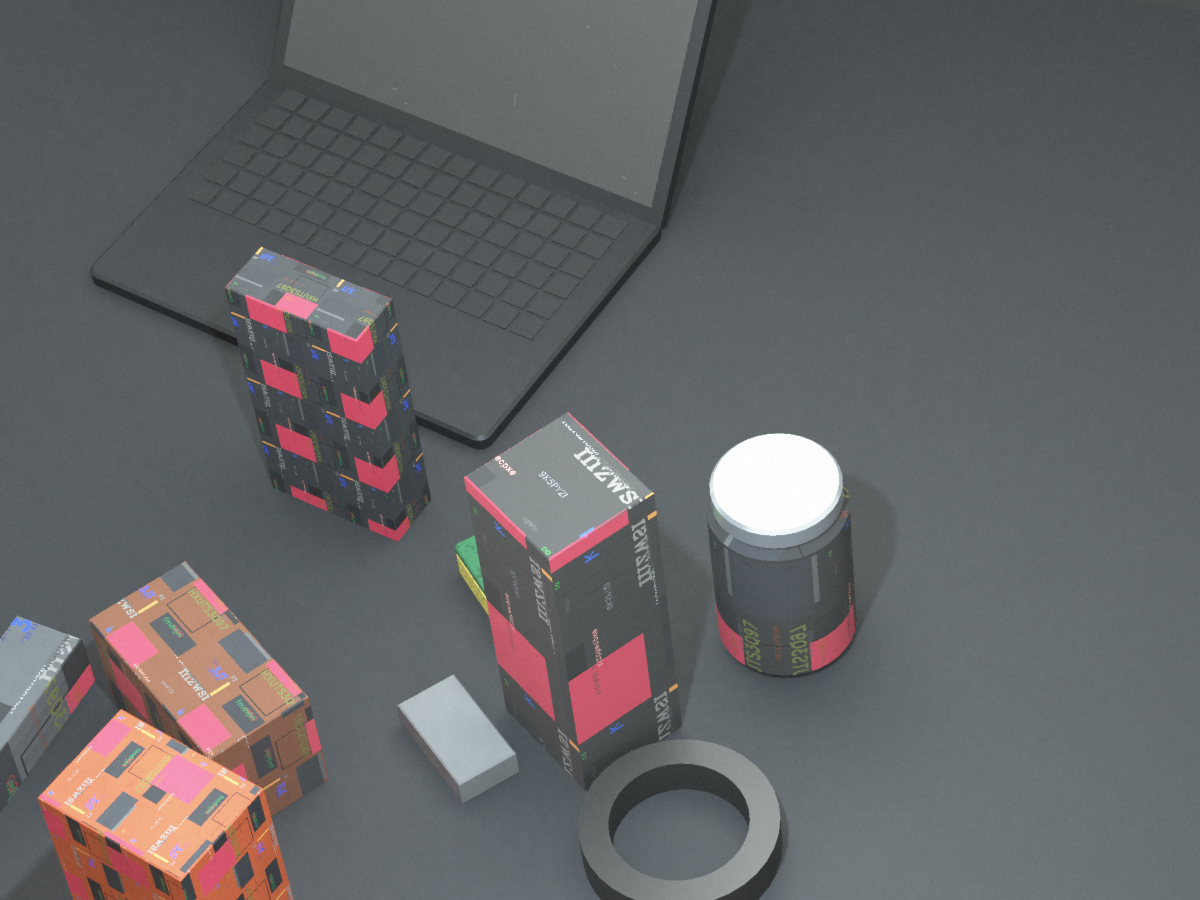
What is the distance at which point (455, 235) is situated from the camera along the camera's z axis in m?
2.26

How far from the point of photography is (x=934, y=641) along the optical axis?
2.04m

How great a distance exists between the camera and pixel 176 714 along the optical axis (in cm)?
195.2

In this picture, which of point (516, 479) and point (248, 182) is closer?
point (516, 479)

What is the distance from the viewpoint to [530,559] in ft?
6.10

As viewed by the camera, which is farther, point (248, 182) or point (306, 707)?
point (248, 182)

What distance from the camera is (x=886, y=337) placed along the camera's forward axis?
218.8 centimetres

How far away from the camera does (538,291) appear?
2.22 metres

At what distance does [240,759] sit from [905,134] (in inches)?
25.13

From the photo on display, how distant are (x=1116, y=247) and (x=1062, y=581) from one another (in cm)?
26.4

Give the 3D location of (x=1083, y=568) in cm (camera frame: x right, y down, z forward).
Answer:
(27.4, 6.7, 205.9)

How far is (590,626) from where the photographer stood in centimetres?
189.6

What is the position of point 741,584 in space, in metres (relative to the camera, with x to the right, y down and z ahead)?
(0.077, 0.073, 1.971)

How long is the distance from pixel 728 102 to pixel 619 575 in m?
0.54

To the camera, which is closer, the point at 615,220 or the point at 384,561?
the point at 384,561

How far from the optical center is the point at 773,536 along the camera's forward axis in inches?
76.14

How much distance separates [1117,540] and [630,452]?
292 millimetres
